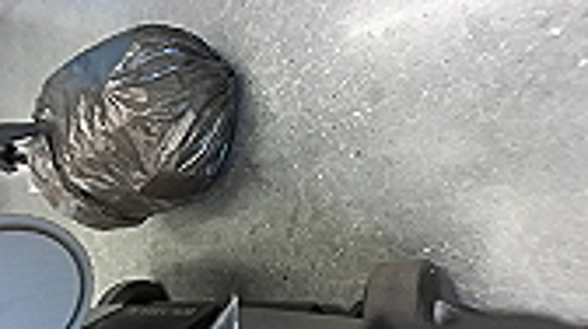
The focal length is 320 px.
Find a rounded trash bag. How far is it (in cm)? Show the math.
Position in the image: (145, 127)
Edges: (94, 46), (173, 206)
Size in the image = √((173 − 94)² + (206 − 46)²) = 178 px
True size ≈ 24.3 cm
Distance from the camera = focal length × true size ÷ size in the image = 320 × 24.3 ÷ 178 = 43.7 cm
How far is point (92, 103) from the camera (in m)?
0.401
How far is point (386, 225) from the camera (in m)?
0.406
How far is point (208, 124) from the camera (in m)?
0.432
